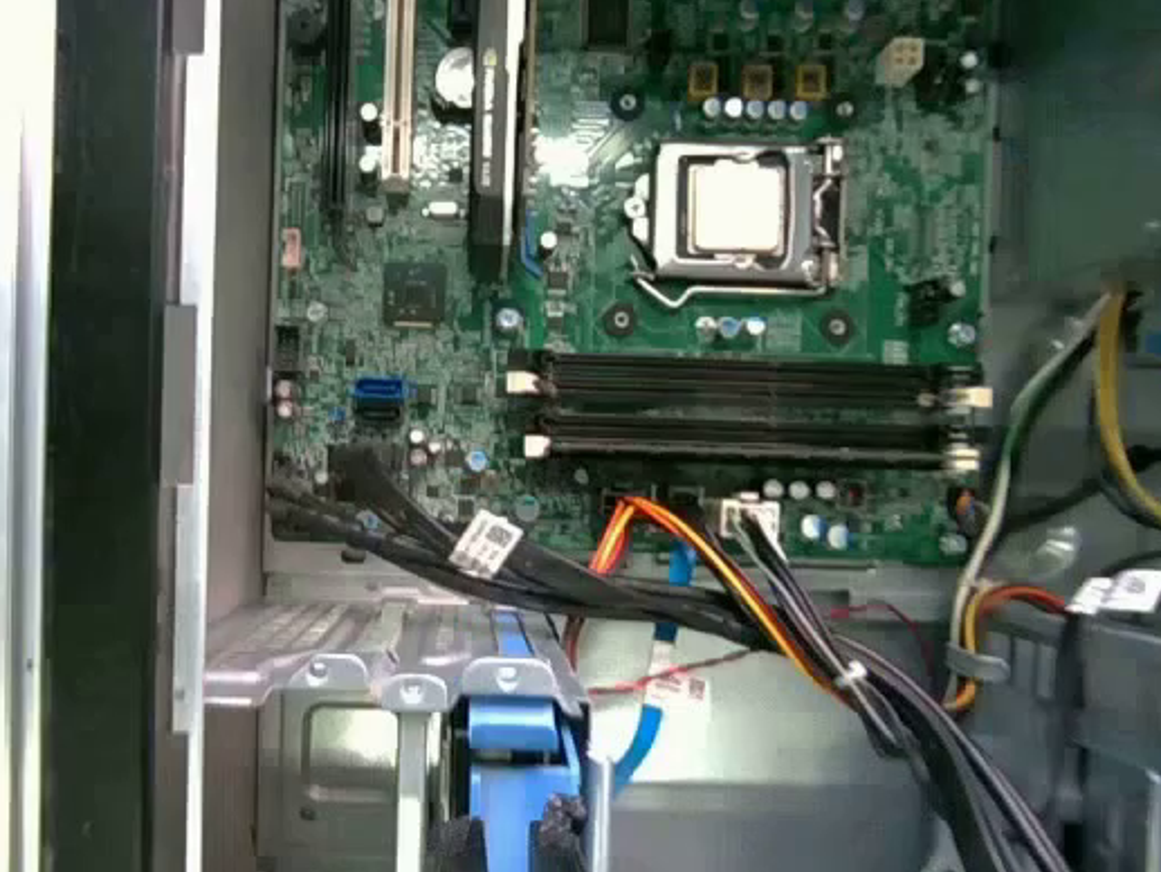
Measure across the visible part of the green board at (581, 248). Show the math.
Actual size ≈ 24.6 cm
Opposite edges: (282, 238), (984, 262)
Size in pixels = √((984 - 282)² + (262 - 238)²) = 702 px
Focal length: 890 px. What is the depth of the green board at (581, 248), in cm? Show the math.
Distance from the camera = focal length × actual size / size in pixels = 890 × 24.6 / 702 = 31.2 cm
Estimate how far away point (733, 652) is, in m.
0.303
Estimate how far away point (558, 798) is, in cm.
16.6
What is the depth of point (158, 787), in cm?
16.0
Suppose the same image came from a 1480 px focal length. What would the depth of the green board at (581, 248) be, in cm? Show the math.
Distance from the camera = focal length × actual size / size in pixels = 1480 × 24.6 / 702 = 51.9 cm
